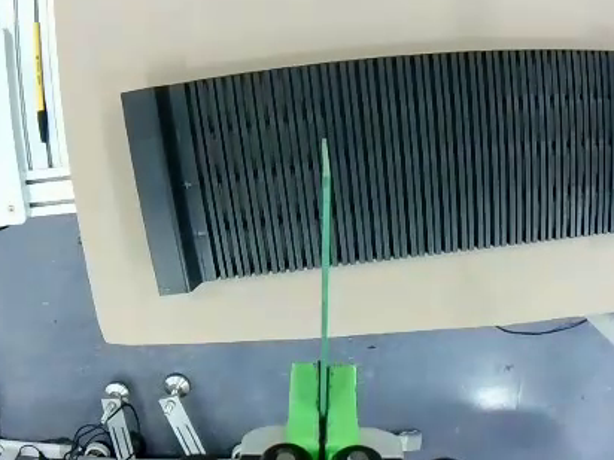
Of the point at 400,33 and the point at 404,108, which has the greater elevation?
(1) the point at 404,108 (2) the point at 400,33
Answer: 1
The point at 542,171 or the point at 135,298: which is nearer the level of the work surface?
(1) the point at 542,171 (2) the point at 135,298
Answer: 2
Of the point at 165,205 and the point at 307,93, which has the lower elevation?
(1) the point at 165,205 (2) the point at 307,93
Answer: 2
